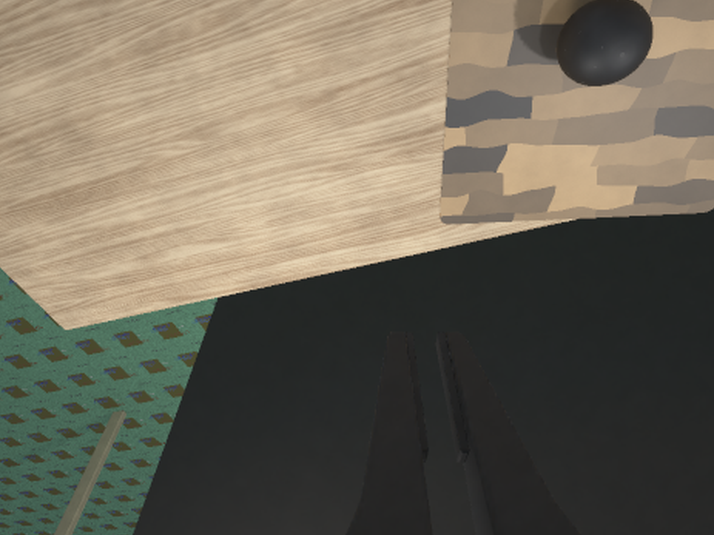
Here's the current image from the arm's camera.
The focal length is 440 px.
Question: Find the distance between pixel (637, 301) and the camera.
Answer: about 76.2 cm

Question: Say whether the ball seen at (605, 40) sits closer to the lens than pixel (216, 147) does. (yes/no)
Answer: yes

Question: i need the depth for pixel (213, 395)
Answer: about 88.1 cm

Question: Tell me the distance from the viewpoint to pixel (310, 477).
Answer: about 70.8 cm

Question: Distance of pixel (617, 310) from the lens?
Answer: about 76.0 cm

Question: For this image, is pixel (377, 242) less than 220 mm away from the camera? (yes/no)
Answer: no

